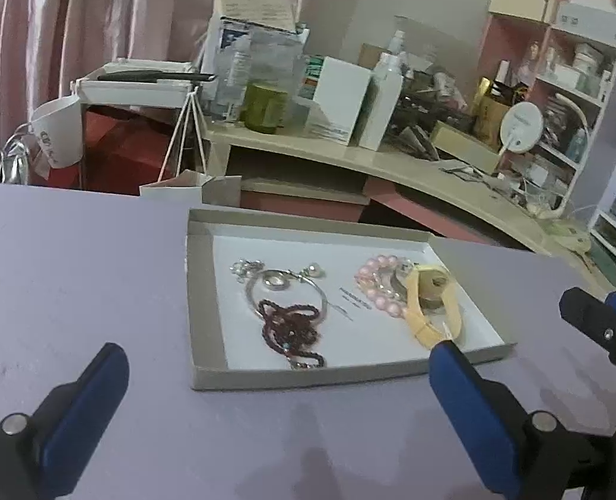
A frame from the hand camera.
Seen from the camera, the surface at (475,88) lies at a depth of 1134 millimetres.
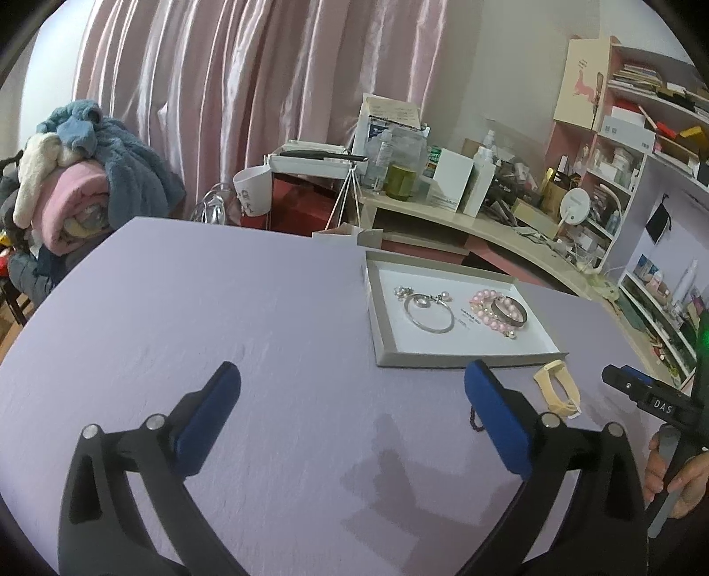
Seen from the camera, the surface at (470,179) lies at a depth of 803 millimetres.
